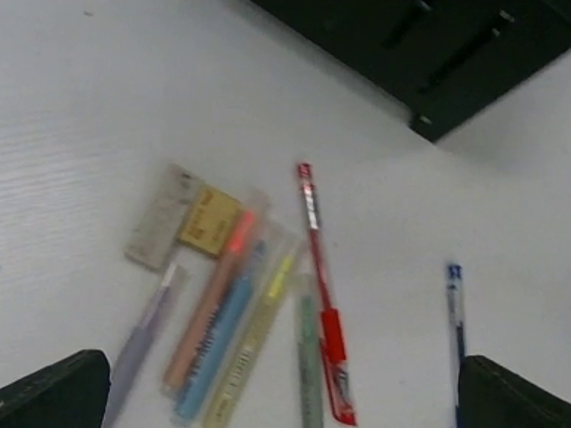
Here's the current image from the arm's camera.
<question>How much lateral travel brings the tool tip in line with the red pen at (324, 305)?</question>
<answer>right by 2 cm</answer>
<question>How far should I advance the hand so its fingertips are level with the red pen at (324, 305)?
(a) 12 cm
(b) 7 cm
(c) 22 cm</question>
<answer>(a)</answer>
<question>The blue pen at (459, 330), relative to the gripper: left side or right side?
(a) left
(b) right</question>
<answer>(b)</answer>
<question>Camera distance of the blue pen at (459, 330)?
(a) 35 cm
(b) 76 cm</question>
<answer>(a)</answer>
